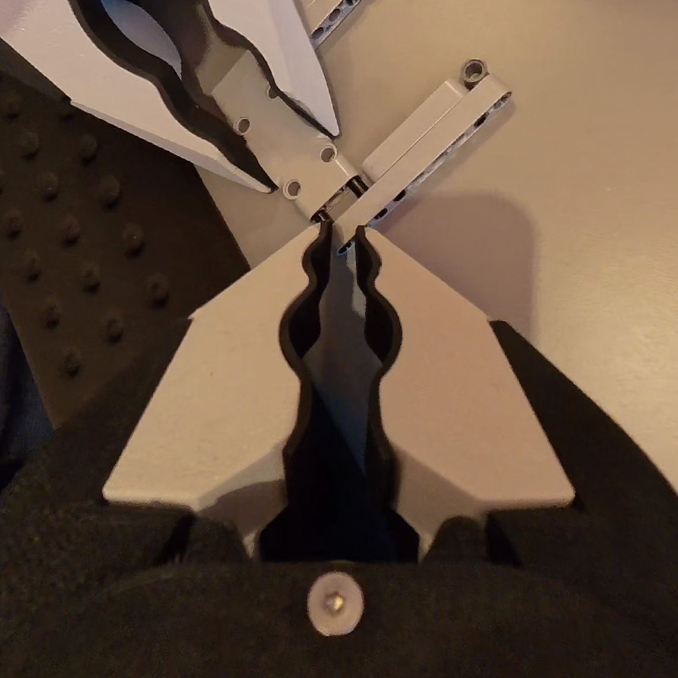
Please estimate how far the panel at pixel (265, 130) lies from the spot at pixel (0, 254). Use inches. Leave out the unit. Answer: 4.9
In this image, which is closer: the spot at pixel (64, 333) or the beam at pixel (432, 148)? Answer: beam at pixel (432, 148)
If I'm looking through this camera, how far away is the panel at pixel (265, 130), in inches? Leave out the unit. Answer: 6.2
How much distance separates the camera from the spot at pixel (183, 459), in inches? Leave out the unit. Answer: 2.8
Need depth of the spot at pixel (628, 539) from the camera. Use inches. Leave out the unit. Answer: 2.5
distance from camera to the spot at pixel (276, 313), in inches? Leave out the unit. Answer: 3.8
